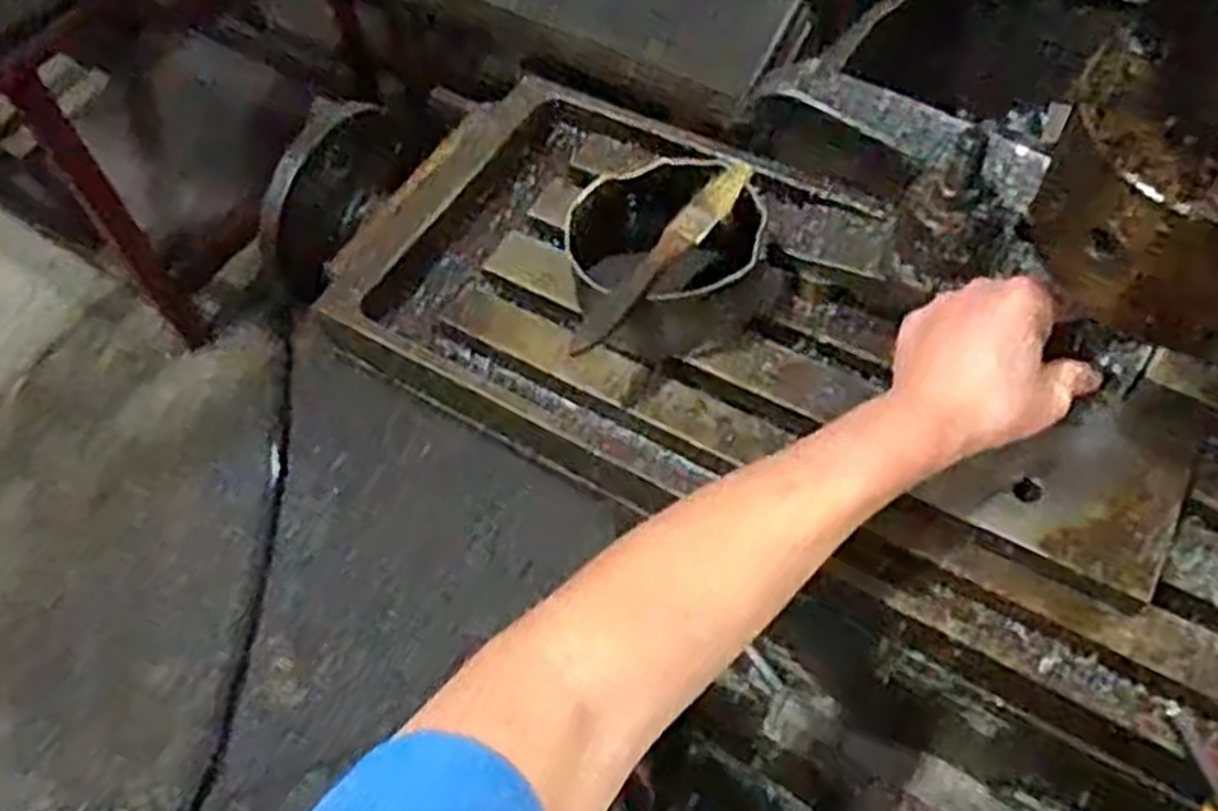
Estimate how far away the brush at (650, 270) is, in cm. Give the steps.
Edges: (568, 353), (753, 172)
Actual span across the view ≈ 13.7 cm
Apparent span = sqrt((753 - 568)^2 + (353 - 172)^2) = 259 px
Focal length ≈ 1000 px
Distance = focal length * actual span / apparent span = 1000 * 13.7 / 259 = 52.9 cm
